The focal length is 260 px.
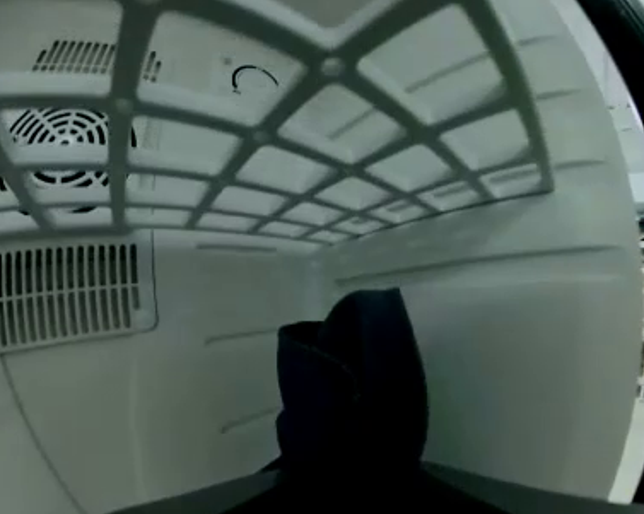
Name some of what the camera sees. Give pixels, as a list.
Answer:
- wire shelf (313, 111)
- dark cloth (356, 400)

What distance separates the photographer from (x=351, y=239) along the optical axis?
18.4 cm

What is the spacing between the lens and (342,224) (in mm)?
158

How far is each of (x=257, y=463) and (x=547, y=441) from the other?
175 mm

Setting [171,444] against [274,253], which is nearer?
[171,444]

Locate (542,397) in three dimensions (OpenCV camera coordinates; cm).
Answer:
(10.4, 6.0, 8.3)

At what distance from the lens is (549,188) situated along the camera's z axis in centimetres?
9.5

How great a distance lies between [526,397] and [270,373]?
0.501ft

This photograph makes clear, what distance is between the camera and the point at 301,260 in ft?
0.639

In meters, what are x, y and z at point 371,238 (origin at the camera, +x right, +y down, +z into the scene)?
(0.032, -0.013, 0.172)

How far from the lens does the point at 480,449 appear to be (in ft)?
0.318

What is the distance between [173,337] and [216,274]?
4.4cm

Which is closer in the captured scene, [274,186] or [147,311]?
[274,186]

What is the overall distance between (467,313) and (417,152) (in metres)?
0.100

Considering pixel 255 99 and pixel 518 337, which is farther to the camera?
pixel 255 99

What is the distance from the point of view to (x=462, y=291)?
0.404ft

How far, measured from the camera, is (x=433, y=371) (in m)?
0.128

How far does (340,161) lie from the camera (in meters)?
0.086
